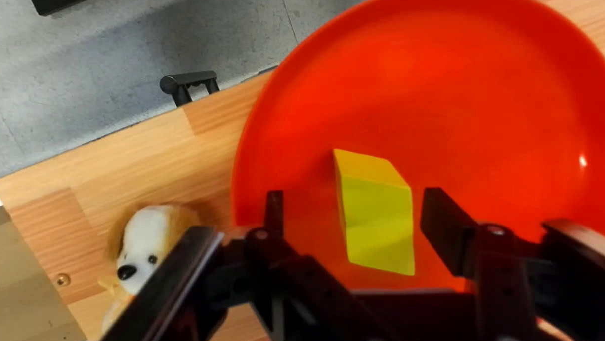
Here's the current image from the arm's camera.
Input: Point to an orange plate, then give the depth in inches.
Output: (450, 114), 7.0 in
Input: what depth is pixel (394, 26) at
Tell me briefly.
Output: Relative to the camera, pixel (394, 26) sits at a depth of 6.5 in.
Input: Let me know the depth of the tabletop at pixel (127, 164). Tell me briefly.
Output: Along the camera's viewing axis, the tabletop at pixel (127, 164) is 7.3 in out.
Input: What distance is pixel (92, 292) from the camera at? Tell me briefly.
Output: The distance between the lens and pixel (92, 292) is 7.8 in.
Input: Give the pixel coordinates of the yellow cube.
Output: (378, 218)
